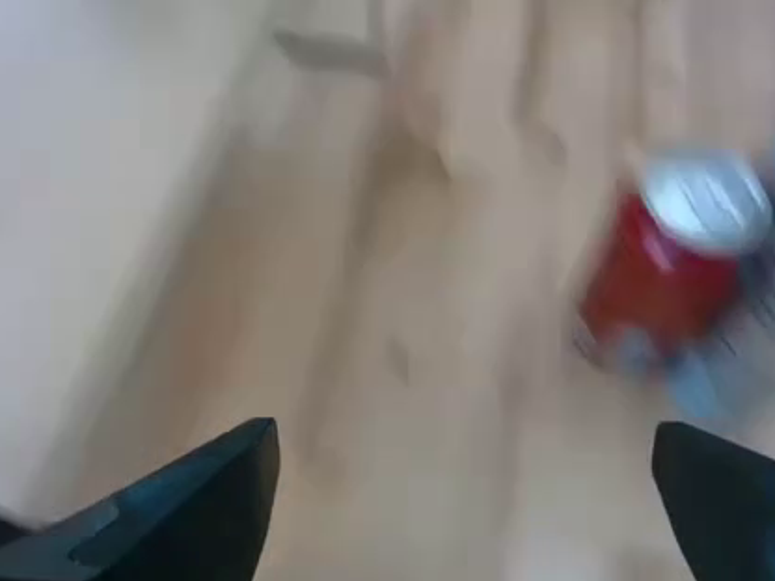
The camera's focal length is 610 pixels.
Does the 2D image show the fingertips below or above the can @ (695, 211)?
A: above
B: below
B
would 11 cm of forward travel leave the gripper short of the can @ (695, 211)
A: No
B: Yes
B
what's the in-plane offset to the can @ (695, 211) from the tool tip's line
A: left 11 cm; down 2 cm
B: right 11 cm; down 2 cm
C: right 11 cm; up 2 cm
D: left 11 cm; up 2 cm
C
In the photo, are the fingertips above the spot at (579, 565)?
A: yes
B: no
A
